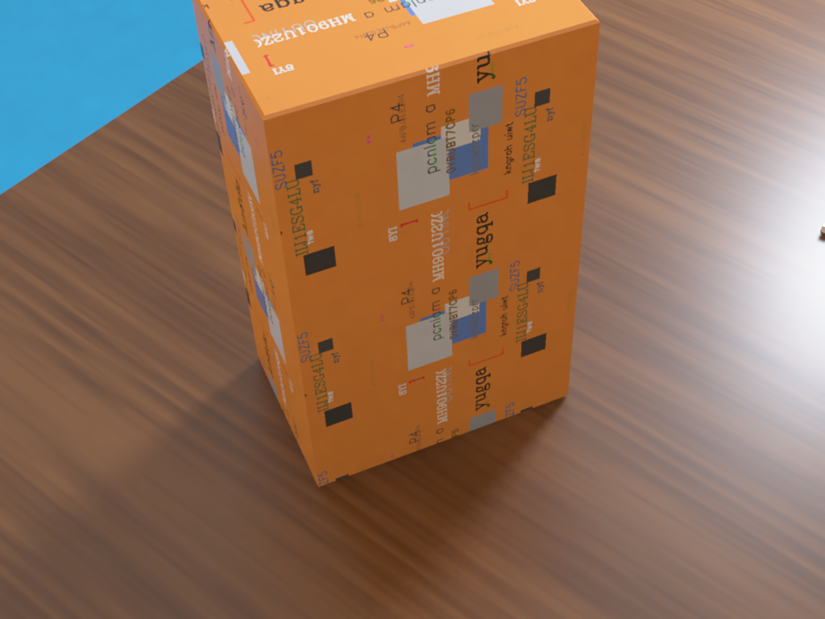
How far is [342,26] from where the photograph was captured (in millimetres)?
343

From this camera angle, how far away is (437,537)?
0.420 meters

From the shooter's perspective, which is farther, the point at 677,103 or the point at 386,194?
the point at 677,103

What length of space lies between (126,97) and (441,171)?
64.61 inches

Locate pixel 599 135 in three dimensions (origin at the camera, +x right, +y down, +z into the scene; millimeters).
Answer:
(80, -75, 554)

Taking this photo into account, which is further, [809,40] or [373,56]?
[809,40]

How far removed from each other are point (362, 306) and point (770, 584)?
15.5 centimetres

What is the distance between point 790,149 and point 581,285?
121mm

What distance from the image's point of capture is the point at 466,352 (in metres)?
0.416

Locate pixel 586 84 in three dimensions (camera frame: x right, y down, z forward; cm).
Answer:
(4.8, -6.2, 35.5)

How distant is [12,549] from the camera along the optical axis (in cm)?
42.2

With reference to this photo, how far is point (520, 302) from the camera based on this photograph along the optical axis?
0.410 meters

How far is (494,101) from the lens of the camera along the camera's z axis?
1.135 ft

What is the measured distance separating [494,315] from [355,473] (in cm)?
7.6

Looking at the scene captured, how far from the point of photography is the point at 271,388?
46.4cm

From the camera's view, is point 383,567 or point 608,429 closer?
point 383,567

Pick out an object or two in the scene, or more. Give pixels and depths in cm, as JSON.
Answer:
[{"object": "box", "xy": [404, 208], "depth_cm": 36.0}]

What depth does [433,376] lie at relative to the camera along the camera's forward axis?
41.8cm
